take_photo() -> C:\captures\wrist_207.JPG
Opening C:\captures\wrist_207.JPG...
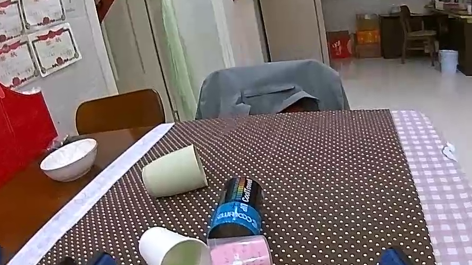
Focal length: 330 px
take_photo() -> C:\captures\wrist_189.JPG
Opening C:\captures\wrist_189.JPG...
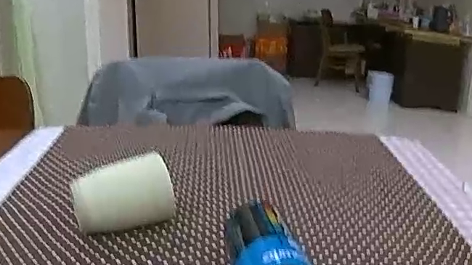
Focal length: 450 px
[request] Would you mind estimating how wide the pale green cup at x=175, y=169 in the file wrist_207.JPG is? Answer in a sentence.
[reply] The width across the pale green cup at x=175, y=169 in the file wrist_207.JPG works out to 0.075 m.
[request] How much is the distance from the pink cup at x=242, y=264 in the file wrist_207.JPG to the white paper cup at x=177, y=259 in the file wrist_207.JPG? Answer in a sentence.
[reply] The vector from the pink cup at x=242, y=264 in the file wrist_207.JPG to the white paper cup at x=177, y=259 in the file wrist_207.JPG has a length of 0.089 m.
